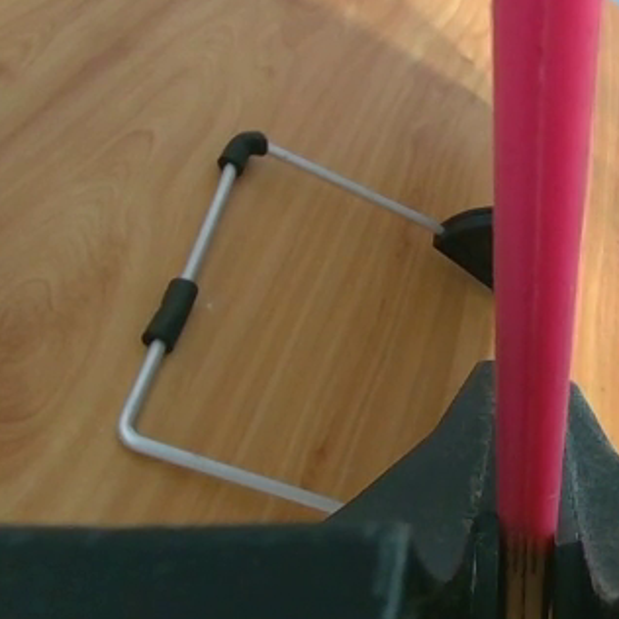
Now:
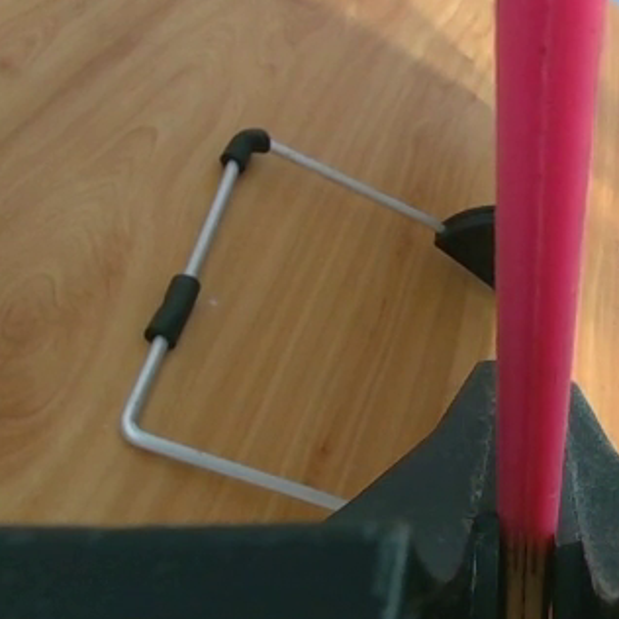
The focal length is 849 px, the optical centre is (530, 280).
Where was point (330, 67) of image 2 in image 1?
[328, 69]
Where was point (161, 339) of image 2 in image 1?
[159, 343]
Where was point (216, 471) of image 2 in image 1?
[212, 474]
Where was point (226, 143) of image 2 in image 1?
[223, 146]
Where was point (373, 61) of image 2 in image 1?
[371, 63]
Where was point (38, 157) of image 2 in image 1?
[34, 161]
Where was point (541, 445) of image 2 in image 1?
on the gripper
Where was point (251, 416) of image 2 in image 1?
[248, 419]
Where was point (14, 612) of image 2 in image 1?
on the gripper
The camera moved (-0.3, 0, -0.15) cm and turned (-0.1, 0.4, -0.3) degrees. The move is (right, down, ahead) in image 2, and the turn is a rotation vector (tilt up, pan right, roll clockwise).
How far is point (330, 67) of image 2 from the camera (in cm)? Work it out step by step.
Match in image 1: (328, 69)
Lens distortion: small
With the camera's turn undone = (328, 69) rotated by (0.1, -0.4, 0.3) degrees = (323, 66)
Parallax in x = 323 - 330 = -7 px, too small to triangulate
Depth ≈ 43.8 cm
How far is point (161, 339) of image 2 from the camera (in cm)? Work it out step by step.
Match in image 1: (159, 343)
Lens distortion: small
With the camera's turn undone = (159, 343) rotated by (0.1, -0.4, 0.3) degrees = (152, 340)
Parallax in x = 152 - 161 = -9 px, too small to triangulate
Depth ≈ 28.0 cm
